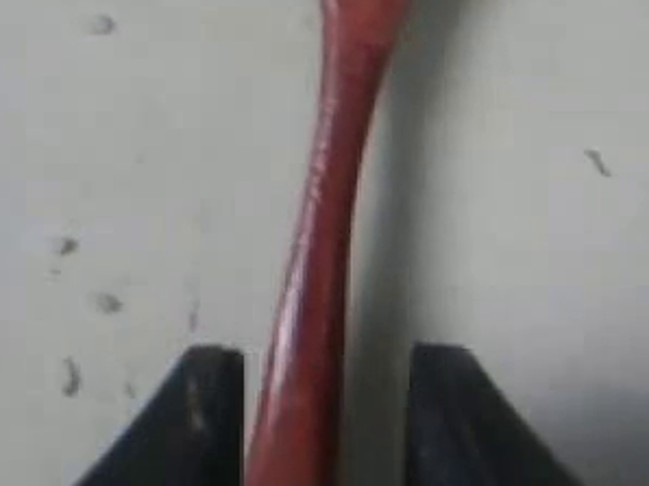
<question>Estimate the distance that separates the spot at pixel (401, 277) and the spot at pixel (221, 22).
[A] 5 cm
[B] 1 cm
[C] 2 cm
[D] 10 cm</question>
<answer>A</answer>
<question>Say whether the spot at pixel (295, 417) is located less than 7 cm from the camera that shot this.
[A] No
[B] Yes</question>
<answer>A</answer>
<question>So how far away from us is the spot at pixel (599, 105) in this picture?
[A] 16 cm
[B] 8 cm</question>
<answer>A</answer>
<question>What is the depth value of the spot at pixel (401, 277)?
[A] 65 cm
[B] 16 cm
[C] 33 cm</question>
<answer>B</answer>
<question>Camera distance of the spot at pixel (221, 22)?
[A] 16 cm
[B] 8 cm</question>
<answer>A</answer>
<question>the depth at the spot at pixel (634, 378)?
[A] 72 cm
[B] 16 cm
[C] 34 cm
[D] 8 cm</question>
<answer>B</answer>
